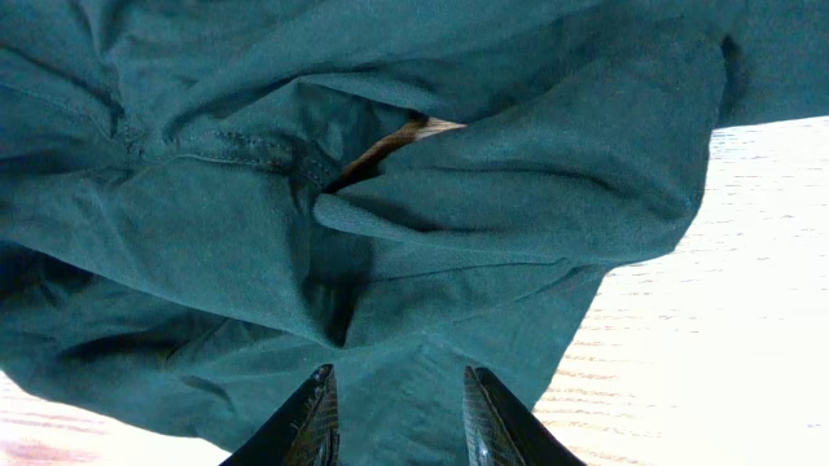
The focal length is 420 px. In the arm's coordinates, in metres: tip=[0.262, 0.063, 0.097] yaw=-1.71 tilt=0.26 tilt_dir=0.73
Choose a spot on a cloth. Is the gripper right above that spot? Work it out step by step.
Cloth: pixel (209, 273)
Spot straight below the gripper: (454, 259)
Gap right in the picture ≈ -0.108 m
Gap up in the picture ≈ -0.009 m
Picture right, in the arm's axes = (cos(yaw), sin(yaw)) = (cos(-1.71), sin(-1.71)) = (-0.139, -0.990)
Picture up, in the arm's axes = (-sin(yaw), cos(yaw)) = (0.990, -0.139)
Move = gap right * picture right + gap up * picture up = -0.108 * (-0.139, -0.990) + (-0.009) * (0.990, -0.139) = (0.006, 0.108) m
Target = tip + move = (0.262, 0.063) + (0.006, 0.108) = (0.268, 0.171) m
Distance to move = sqrt(0.006^2 + 0.108^2) = 0.108 m
Lined up (within 0.02 m)? 0.108 >= 0.02, so no
